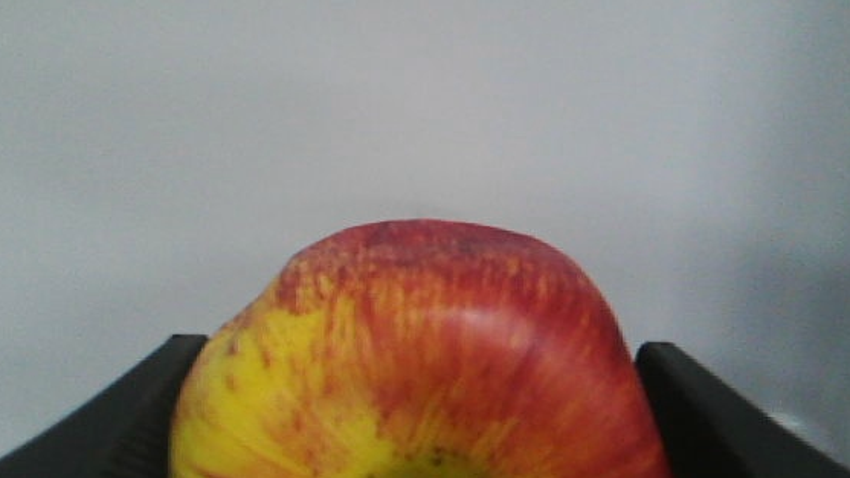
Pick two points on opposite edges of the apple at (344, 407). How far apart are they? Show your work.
Real size ≈ 5.7 cm
Edge pixels: (177, 407), (647, 407)
Size in pixels = 647 - 177 = 470 px
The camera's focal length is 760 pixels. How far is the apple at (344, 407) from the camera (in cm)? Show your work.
Distance from the camera = focal length × real size / size in pixels = 760 × 5.7 / 470 = 9.2 cm
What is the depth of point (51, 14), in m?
0.164
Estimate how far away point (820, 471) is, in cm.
8.3
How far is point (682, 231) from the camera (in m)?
0.174
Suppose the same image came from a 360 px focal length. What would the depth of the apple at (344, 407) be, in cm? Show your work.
Distance from the camera = focal length × real size / size in pixels = 360 × 5.7 / 470 = 4.4 cm
